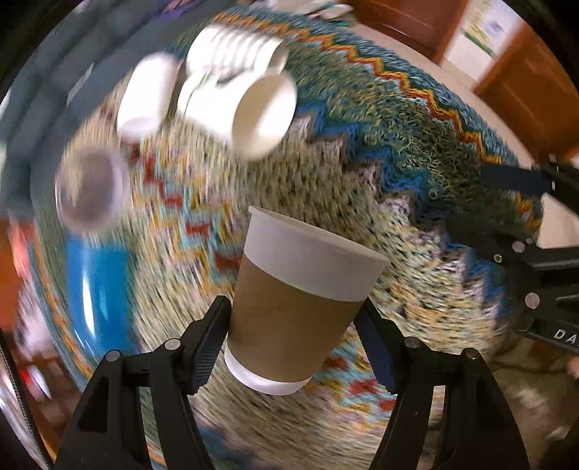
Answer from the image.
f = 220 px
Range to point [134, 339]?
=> It's 0.151m away.
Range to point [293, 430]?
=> It's 0.132m away.
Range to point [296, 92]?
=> It's 0.168m away.
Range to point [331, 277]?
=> It's 0.070m away.
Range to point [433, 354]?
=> It's 0.062m away.
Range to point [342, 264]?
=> It's 0.069m away.
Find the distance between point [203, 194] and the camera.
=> 0.161m.
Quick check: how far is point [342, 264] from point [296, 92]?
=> Roughly 0.173m in a straight line.
